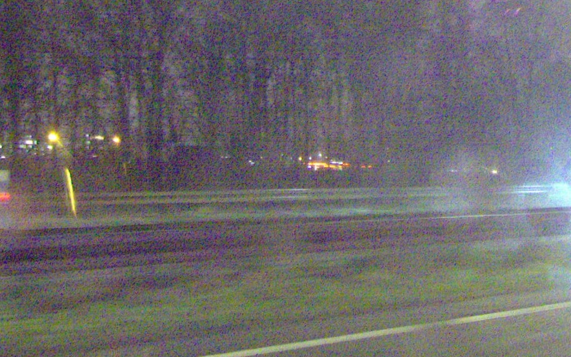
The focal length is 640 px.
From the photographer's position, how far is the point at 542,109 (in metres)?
27.0

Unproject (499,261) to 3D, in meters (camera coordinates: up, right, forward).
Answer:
(-0.99, 2.65, 7.71)

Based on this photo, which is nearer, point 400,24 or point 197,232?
point 197,232

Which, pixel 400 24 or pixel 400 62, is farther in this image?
pixel 400 62

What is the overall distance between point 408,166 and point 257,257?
18.5 meters

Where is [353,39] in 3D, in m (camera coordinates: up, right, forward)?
(5.35, 2.75, 25.08)

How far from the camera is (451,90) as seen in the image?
3385cm

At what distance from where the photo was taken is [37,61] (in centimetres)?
2688

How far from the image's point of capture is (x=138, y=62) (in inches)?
1459

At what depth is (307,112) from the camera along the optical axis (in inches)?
930

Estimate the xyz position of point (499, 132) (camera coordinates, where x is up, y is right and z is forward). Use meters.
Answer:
(1.92, 9.21, 26.59)

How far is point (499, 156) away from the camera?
86.9 ft

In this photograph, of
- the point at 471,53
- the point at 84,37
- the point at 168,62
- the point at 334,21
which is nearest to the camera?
the point at 334,21

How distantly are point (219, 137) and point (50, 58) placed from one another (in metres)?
8.80

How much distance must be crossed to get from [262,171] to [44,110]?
13.1 meters

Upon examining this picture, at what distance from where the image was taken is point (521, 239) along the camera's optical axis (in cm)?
837

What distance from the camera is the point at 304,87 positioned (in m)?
24.0

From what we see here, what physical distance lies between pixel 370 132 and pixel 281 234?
17357mm

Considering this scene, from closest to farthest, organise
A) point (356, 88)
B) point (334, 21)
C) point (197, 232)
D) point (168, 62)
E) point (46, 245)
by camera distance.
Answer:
point (46, 245), point (197, 232), point (334, 21), point (356, 88), point (168, 62)

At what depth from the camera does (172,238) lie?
6.02m

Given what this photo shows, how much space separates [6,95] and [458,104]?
77.0 ft

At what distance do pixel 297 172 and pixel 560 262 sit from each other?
51.1ft

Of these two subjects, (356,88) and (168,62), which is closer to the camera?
(356,88)
